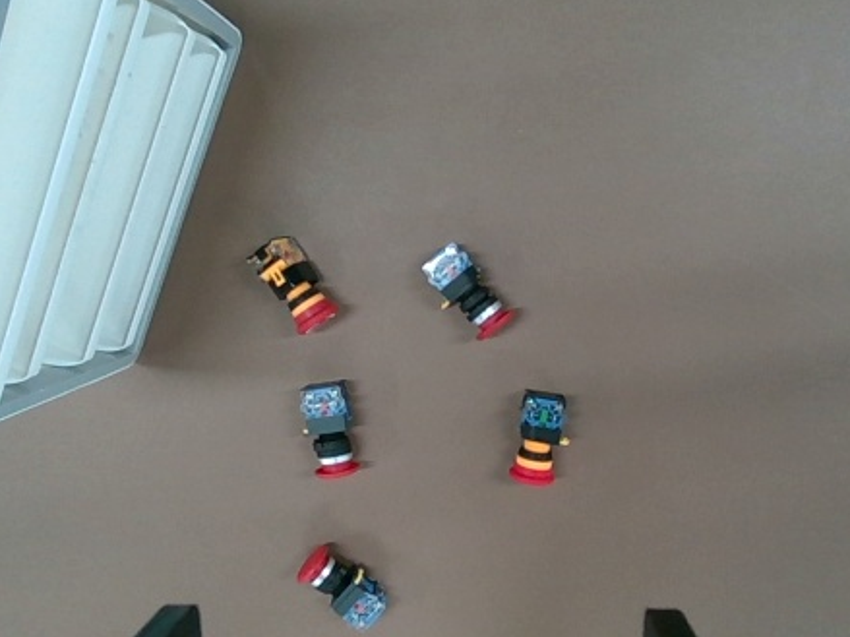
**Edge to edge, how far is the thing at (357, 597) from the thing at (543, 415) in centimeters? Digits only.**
15.8

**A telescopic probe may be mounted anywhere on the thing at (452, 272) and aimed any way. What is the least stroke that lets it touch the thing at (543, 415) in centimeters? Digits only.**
5.2

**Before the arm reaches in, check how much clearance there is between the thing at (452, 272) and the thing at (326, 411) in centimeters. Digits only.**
10.2

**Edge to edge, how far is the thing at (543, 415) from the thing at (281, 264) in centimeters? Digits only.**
16.5

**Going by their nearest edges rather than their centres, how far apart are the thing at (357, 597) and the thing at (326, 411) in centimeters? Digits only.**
6.6

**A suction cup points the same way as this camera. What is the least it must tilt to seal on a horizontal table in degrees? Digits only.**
8

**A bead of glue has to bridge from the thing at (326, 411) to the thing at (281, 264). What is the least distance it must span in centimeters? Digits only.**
4.3

